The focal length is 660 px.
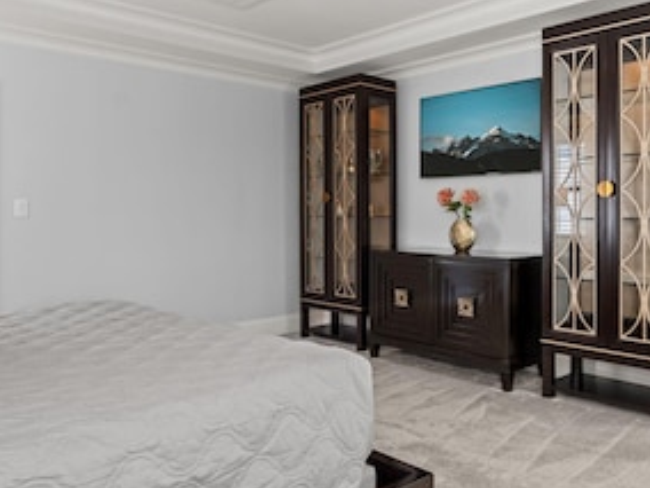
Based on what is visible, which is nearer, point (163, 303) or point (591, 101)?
point (591, 101)

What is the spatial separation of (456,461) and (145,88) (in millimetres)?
3639

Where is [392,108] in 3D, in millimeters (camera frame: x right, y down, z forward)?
(588, -1141, 5464)

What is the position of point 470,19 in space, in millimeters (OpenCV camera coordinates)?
(971, -1485, 4211)

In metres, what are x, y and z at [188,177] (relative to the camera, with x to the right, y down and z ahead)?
(-1.06, -0.54, 5.42)

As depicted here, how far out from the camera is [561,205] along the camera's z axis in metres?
3.83

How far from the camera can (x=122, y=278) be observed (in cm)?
513

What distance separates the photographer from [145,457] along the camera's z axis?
1.54 meters

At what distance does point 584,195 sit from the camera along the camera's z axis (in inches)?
146

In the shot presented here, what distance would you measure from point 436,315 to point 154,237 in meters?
2.27

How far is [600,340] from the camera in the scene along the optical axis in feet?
11.8

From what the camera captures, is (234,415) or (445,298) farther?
(445,298)

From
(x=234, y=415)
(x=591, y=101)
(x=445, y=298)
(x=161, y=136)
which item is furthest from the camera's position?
(x=161, y=136)

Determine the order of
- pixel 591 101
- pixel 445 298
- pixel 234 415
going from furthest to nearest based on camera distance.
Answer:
1. pixel 445 298
2. pixel 591 101
3. pixel 234 415

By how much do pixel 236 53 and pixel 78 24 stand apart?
1.12 metres

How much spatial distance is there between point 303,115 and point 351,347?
6.68 ft

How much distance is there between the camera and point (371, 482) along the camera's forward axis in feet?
6.54

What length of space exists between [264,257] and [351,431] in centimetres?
404

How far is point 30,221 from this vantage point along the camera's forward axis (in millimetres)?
4698

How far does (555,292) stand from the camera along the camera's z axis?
3.86m

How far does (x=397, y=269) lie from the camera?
4.78 meters

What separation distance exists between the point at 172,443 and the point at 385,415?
2209mm

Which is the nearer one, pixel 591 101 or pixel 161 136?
pixel 591 101
